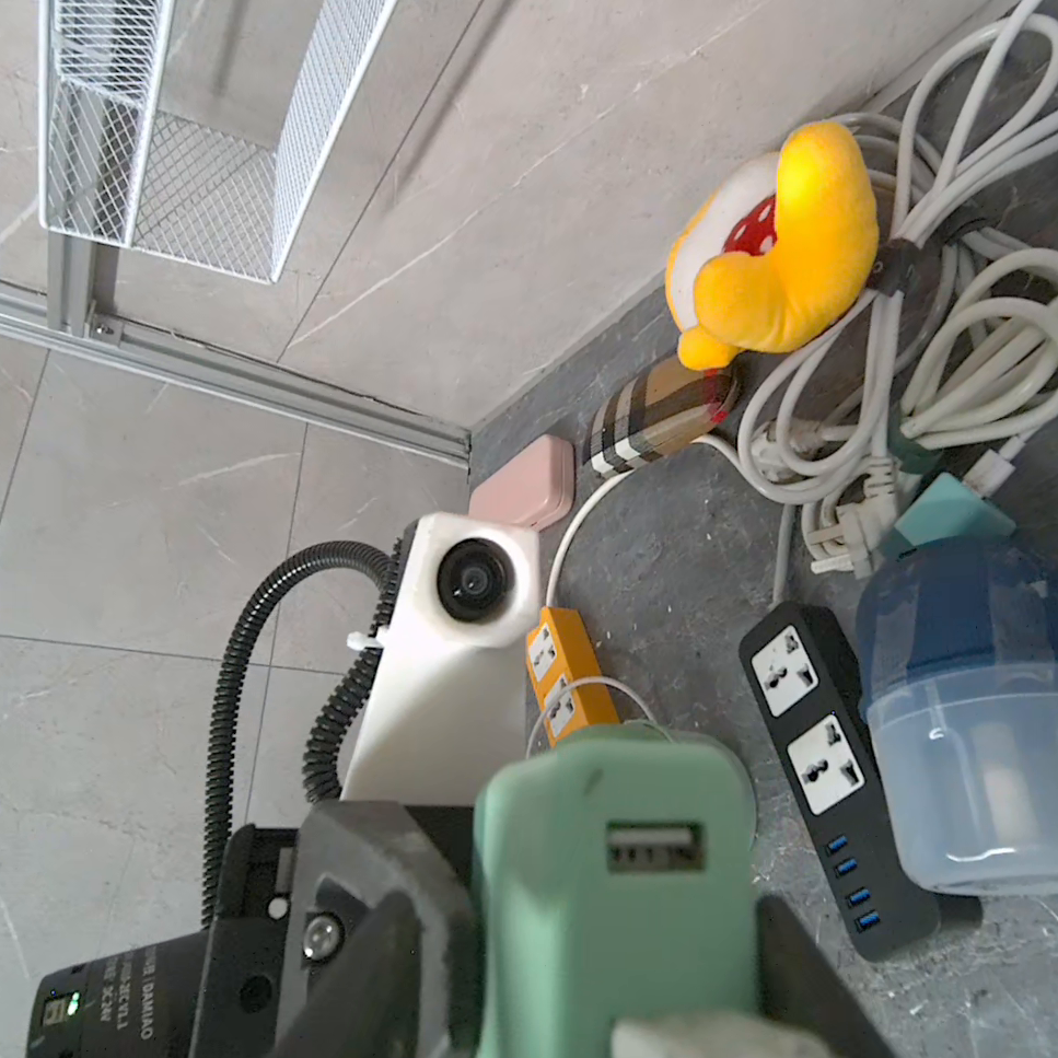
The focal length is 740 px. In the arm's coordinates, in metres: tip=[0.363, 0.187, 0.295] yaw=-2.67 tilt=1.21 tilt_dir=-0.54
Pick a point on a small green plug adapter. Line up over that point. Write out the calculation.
Small green plug adapter: at (616, 822)
Spot straight below the gripper: (593, 926)
Offset right in the image ≈ 0.021 m
Offset up in the image ≈ 0.010 m
Image right, in the arm's axes = (cos(yaw), sin(yaw)) = (cos(-2.67), sin(-2.67)) = (-0.891, -0.454)
Image up, in the arm's axes = (-sin(yaw), cos(yaw)) = (0.454, -0.891)
Move = offset right × image right + offset up × image up = 0.021 × (-0.891, -0.454) + 0.010 × (0.454, -0.891) = (-0.014, -0.018) m
Goal = tip + move = (0.363, 0.187) + (-0.014, -0.018) = (0.349, 0.169) m
Length of the move = √((-0.014)² + (-0.018)²) = 0.023 m
Lined up before moving (within 0.02 m)? 0.023 ≥ 0.02, so no
